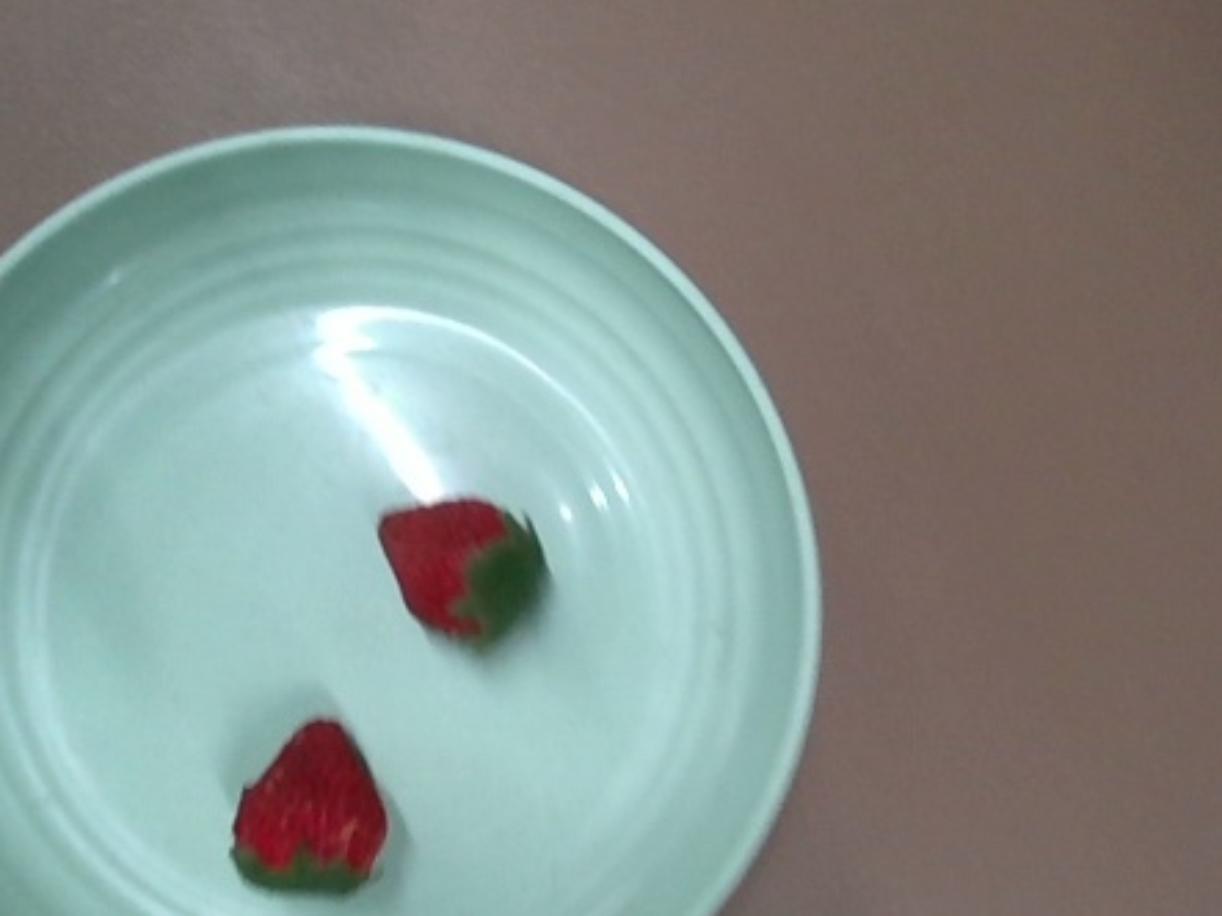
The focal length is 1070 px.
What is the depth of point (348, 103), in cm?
24.4
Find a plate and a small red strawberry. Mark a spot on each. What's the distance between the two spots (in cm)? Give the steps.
Plate: at (282, 337), depth ≈ 23.6 cm
Small red strawberry: at (313, 823), depth ≈ 21.6 cm
Gap across the image ≈ 10.4 cm
Depth gap = 23.6 - 21.6 = 2.0 cm
Distance = √(gap across the image² + depth gap²) = √(10.4² + 2.0²) = 10.6 cm
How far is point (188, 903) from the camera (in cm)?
23.1
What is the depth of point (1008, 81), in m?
0.252
